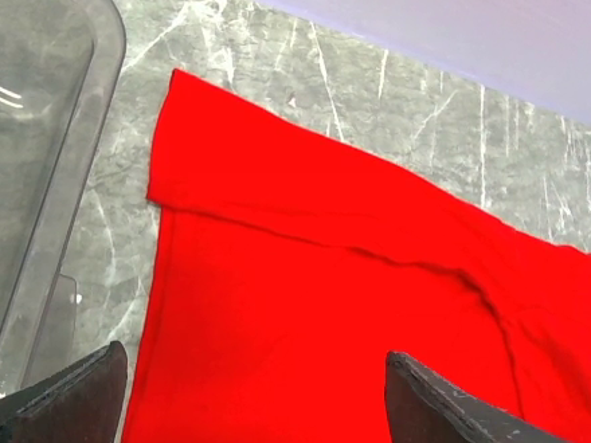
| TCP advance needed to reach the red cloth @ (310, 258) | 0.209 m |
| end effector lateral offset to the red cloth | 0.032 m to the right |
